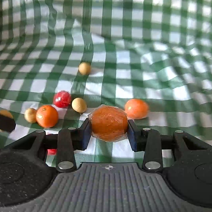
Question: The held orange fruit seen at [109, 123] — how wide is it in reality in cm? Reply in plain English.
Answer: Something like 3.2 centimetres.

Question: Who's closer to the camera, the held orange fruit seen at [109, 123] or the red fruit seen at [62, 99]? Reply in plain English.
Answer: The nearer one is the held orange fruit.

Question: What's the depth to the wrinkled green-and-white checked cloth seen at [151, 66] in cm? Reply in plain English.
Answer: The depth is 33.6 centimetres.

